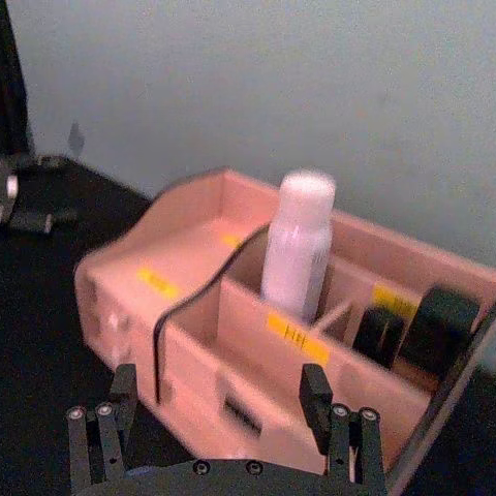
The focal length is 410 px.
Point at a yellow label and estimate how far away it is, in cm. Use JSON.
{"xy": [279, 326], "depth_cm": 28.3}
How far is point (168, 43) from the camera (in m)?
0.554
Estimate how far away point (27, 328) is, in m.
0.412
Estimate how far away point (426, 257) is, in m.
0.303
